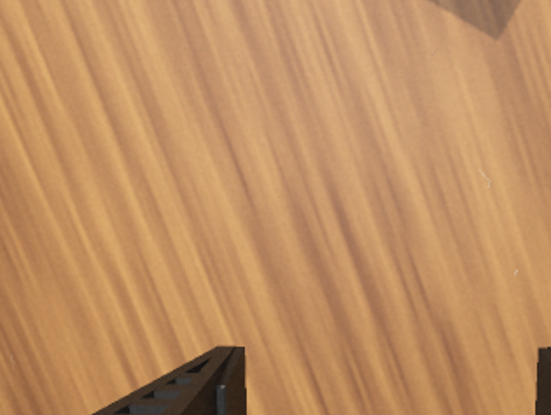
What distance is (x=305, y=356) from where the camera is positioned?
218mm

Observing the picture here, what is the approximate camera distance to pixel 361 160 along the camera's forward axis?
0.683ft

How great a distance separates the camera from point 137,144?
0.217 metres

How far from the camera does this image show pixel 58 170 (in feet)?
0.728

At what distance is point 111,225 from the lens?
8.72 inches

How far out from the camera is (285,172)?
21.2cm
